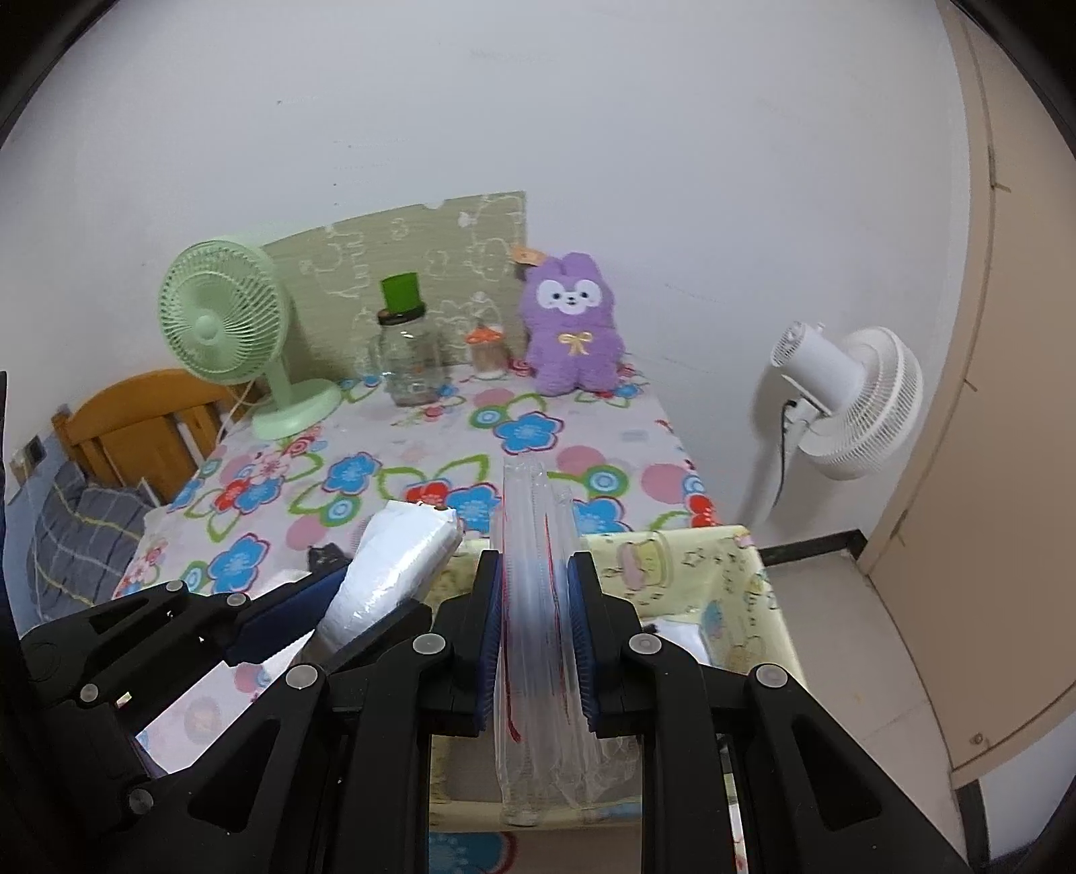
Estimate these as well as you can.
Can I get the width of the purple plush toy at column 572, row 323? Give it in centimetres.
13.0 cm
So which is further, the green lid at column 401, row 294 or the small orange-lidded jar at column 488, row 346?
the small orange-lidded jar
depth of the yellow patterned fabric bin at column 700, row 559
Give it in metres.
0.234 m
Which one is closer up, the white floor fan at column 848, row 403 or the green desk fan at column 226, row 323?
the green desk fan
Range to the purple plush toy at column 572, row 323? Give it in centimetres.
54.3 cm
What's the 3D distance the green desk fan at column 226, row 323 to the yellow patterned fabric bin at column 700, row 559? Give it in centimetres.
57.0 cm
